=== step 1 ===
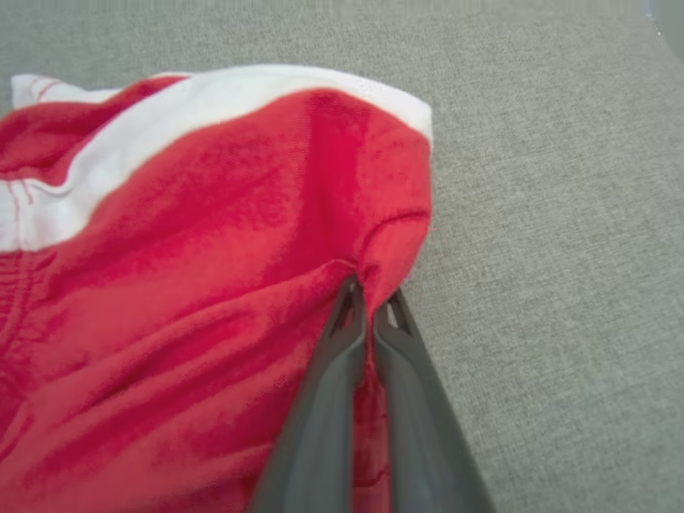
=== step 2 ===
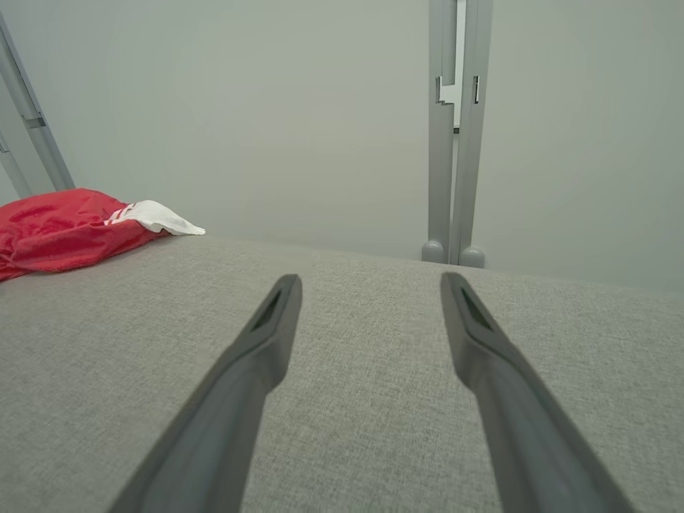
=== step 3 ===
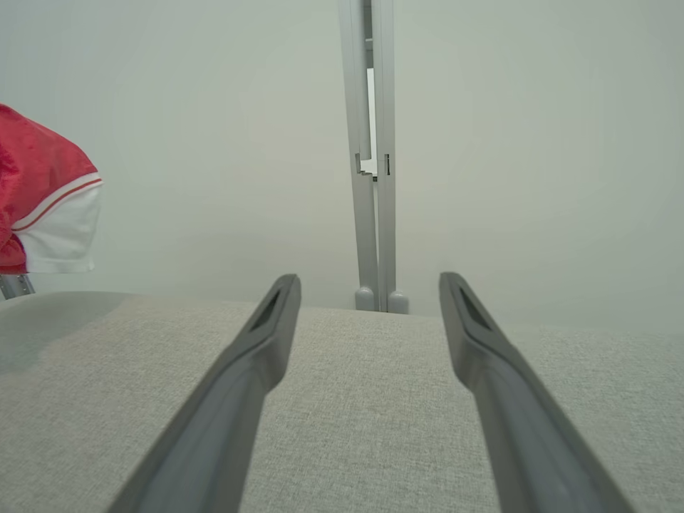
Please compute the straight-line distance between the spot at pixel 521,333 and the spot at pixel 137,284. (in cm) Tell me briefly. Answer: 87.2 cm
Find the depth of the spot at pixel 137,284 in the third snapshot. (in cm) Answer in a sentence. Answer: It's roughly 88.2 cm from the lens.
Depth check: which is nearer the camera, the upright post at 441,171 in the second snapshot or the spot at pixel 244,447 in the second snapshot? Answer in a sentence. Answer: The spot at pixel 244,447 in the second snapshot is closer.
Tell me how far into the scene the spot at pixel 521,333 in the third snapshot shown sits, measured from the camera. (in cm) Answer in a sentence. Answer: The spot at pixel 521,333 in the third snapshot shown sits about 34.2 cm away.
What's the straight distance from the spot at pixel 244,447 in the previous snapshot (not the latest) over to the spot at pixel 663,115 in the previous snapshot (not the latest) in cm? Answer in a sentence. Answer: My estimate is 56.4 cm.
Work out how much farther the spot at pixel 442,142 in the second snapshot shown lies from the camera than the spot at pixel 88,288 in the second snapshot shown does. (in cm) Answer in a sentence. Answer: My estimate is 20.7 cm.
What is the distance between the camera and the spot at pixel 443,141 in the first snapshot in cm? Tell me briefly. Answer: Looks like 14.8 cm.
